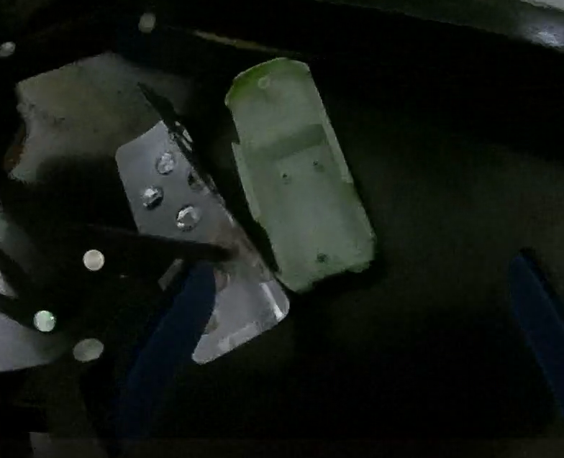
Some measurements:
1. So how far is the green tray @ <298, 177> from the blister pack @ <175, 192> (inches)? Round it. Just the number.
3
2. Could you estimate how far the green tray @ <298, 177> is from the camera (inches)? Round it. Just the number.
6
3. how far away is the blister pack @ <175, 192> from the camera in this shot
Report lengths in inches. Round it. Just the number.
7
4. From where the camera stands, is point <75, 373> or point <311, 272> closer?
point <75, 373>
